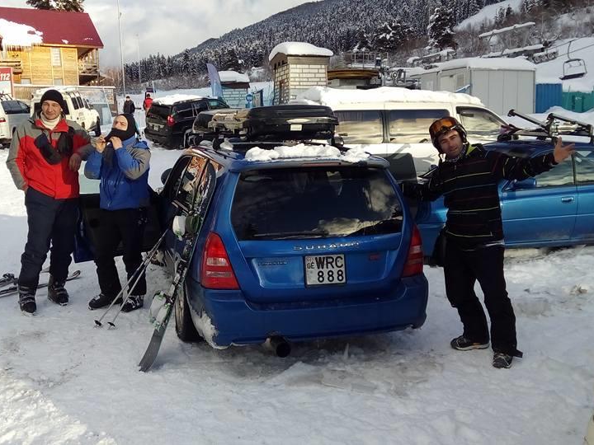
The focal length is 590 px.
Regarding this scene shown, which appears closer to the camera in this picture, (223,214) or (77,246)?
(223,214)

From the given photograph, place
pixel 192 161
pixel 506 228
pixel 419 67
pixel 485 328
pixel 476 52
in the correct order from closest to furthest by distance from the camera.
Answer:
pixel 485 328 → pixel 192 161 → pixel 506 228 → pixel 419 67 → pixel 476 52

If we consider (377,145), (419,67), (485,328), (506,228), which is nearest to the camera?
(485,328)

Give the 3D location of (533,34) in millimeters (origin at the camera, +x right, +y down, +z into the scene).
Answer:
(27818, -22249, 71921)

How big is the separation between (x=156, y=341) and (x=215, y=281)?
27.9 inches

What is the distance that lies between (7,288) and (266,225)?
3.72 m

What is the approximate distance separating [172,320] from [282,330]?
1606 mm

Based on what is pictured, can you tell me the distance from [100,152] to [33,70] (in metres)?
44.9

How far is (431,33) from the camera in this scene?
2956 inches

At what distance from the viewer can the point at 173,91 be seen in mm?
68762

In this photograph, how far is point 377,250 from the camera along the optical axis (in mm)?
3997

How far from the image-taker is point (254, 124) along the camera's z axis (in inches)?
213

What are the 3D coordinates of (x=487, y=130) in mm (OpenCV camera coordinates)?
(3124, -1516, 9992)

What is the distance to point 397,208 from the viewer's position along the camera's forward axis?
4.15 metres

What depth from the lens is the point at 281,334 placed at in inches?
151

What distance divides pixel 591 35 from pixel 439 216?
2795 inches

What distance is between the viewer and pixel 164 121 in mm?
19811

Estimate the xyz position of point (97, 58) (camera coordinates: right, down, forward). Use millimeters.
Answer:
(-16313, -13420, 47595)

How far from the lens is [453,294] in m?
4.44

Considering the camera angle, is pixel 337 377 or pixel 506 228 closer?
pixel 337 377

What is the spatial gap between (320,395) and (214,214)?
1334 mm

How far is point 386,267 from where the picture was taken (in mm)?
4024

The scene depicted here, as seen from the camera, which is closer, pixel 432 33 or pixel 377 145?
pixel 377 145
